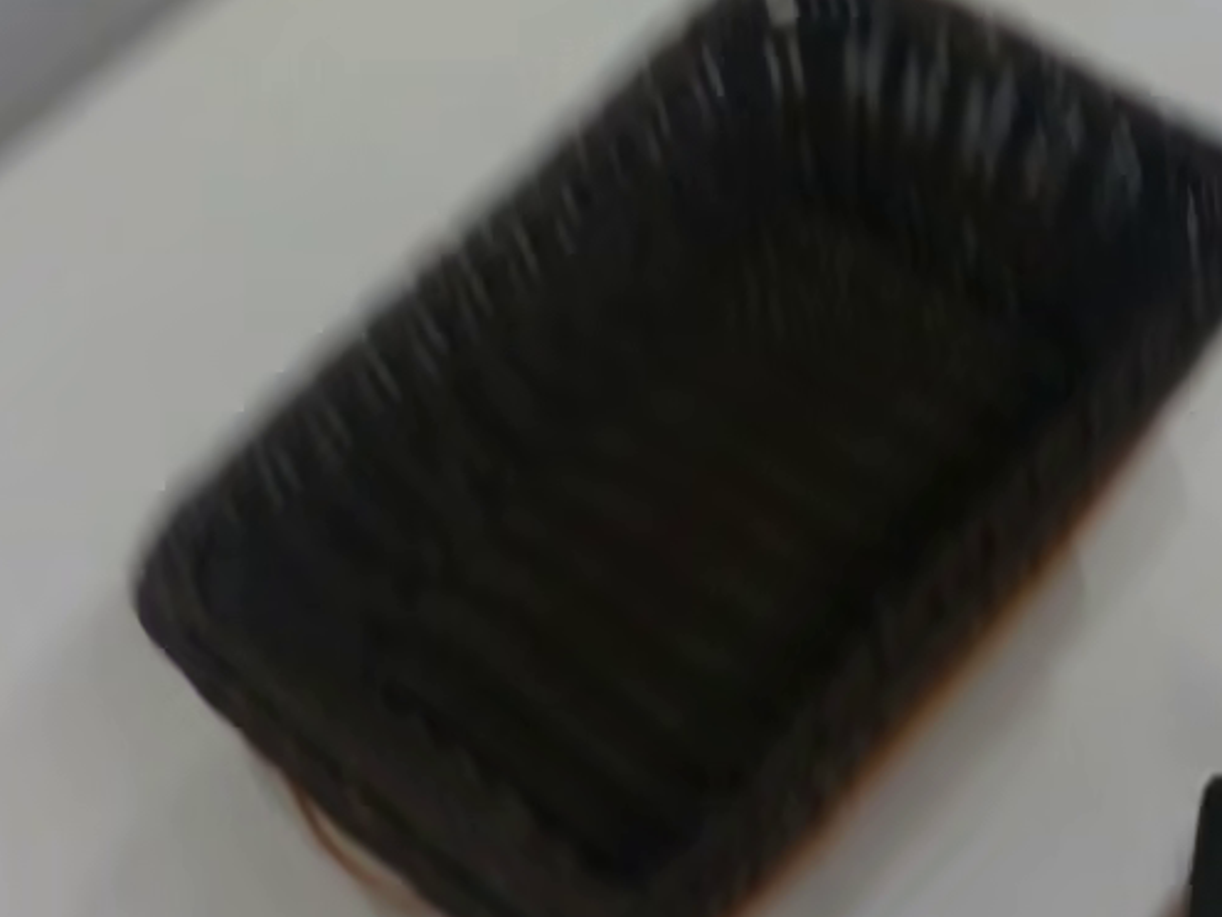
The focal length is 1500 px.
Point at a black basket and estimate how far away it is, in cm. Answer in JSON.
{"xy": [587, 573], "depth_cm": 50.5}
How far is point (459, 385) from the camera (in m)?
0.50
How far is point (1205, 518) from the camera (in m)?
0.52
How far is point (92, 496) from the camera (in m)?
0.55
